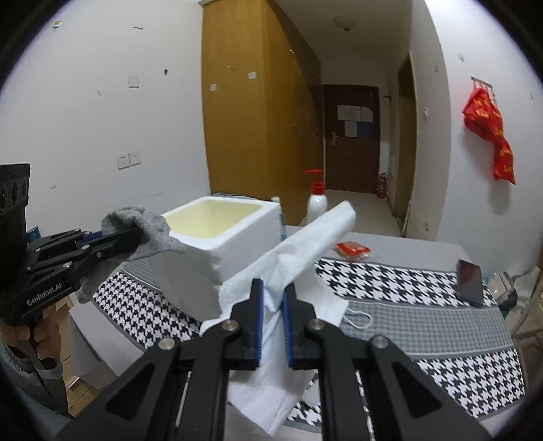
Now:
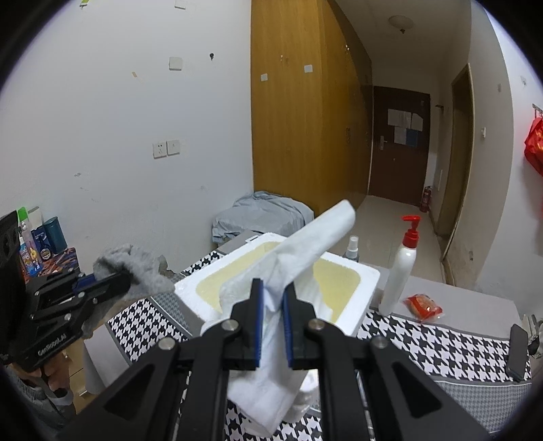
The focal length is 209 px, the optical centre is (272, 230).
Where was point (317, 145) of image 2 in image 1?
[264, 143]
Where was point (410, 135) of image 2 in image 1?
[361, 128]
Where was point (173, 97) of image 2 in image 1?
[133, 112]
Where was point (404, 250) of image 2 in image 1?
[313, 198]
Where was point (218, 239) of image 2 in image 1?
hidden
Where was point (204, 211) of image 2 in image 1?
hidden
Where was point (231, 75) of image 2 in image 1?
[184, 88]
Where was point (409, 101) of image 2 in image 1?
[357, 95]
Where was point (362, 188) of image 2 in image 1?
[317, 183]
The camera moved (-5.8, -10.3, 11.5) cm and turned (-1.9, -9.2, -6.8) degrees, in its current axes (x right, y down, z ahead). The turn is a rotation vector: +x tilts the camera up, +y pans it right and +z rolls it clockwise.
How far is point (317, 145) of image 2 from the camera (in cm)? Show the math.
Match in image 1: (264, 143)
Lens distortion: too large to triangulate
Estimated depth ≈ 129.5 cm
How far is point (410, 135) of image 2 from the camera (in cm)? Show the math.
Match in image 1: (361, 128)
Lens distortion: too large to triangulate
Estimated depth ≈ 268.9 cm
